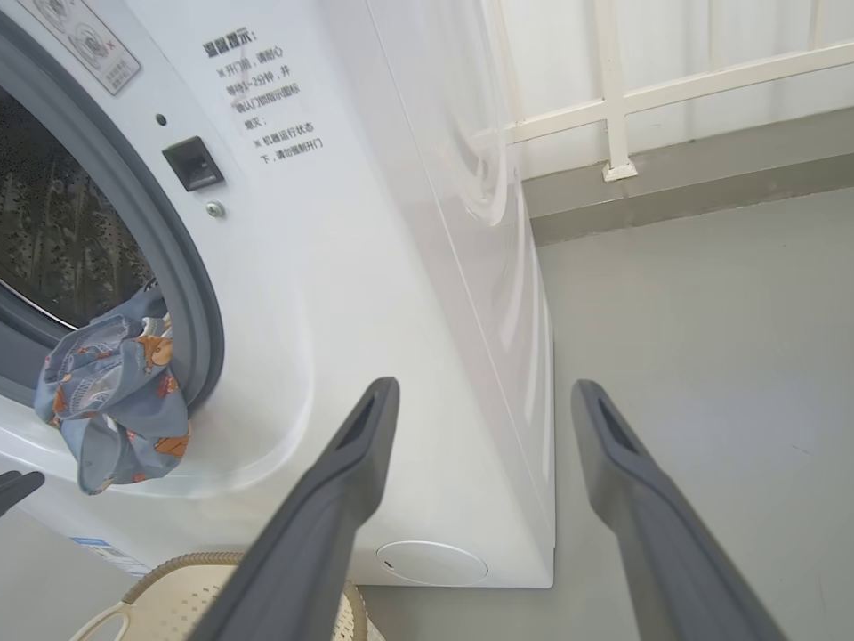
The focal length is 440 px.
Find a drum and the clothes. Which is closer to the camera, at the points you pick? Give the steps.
Drum: pixel (11, 222), depth: about 37.8 cm
Clothes: pixel (111, 401), depth: about 25.6 cm
Compare the depths: 25.6 < 37.8
Answer: clothes
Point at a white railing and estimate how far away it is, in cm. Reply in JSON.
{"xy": [615, 98], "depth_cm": 70.1}
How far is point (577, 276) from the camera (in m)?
0.720
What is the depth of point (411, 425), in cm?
24.4
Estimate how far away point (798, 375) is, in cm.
46.9
